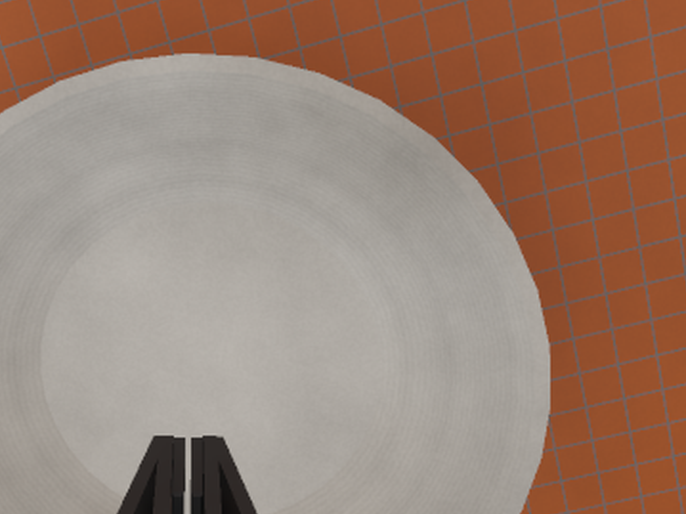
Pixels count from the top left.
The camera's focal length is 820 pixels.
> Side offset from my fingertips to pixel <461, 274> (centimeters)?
right: 5.6
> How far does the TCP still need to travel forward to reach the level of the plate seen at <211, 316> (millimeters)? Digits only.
48
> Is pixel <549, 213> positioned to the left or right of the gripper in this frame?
right
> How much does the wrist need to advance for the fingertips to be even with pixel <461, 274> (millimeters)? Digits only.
31
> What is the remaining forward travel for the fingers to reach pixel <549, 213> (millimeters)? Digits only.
47
